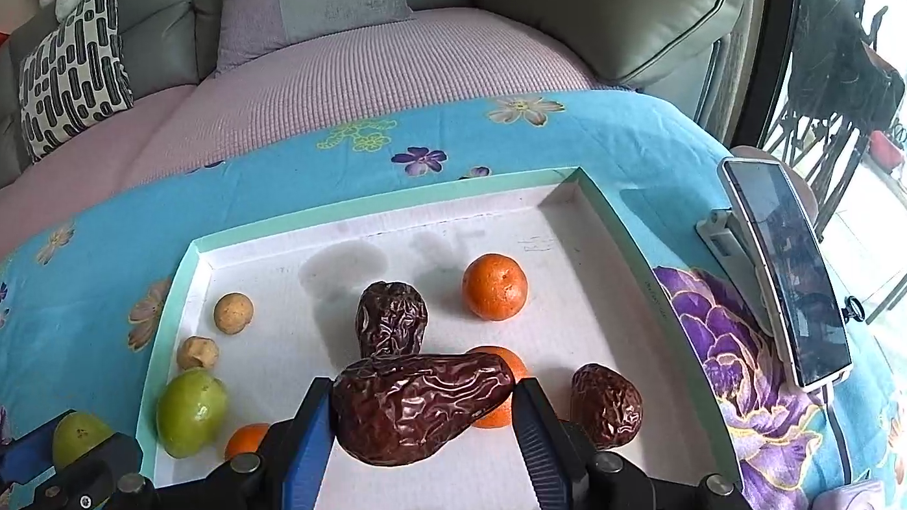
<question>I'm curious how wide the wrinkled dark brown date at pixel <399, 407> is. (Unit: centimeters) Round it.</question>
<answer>3 cm</answer>
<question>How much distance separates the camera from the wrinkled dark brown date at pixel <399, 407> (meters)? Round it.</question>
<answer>0.10 m</answer>
